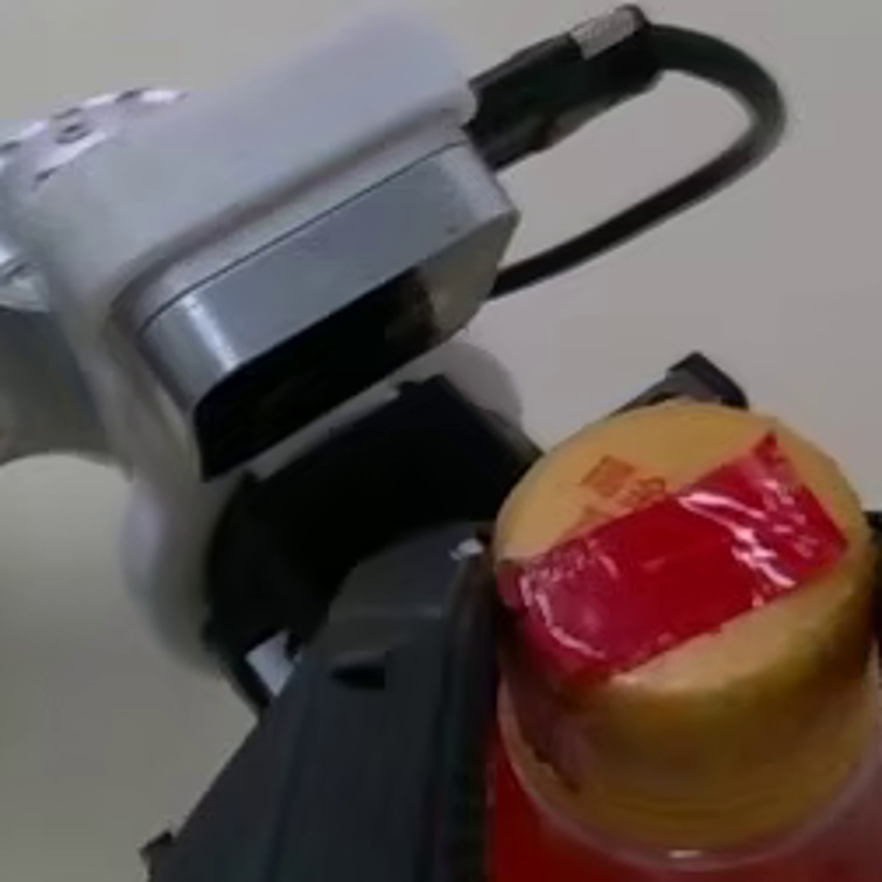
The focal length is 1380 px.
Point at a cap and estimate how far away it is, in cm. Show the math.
Position in the image: (687, 547)
Edges: (680, 403), (691, 844)
Apparent span = √((691 - 680)² + (844 - 403)²) = 441 px
Actual span ≈ 3.4 cm
Depth = focal length · actual span / apparent span = 1380 · 3.4 / 441 = 10.6 cm
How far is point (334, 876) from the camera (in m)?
0.064
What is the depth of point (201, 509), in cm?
19.5
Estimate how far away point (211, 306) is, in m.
0.148
